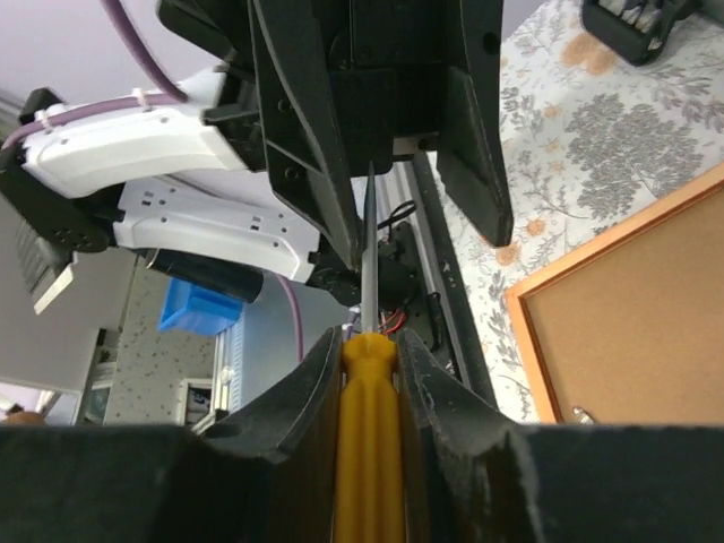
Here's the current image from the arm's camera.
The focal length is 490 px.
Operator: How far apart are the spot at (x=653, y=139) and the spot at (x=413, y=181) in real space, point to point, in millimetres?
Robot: 317
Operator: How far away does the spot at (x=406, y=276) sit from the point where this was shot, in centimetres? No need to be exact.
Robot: 59
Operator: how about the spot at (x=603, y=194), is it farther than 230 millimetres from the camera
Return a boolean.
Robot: true
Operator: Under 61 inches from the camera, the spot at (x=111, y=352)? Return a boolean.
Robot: false
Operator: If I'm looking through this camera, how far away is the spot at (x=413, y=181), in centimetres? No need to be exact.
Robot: 68
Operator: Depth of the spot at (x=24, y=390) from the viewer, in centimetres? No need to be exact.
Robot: 255
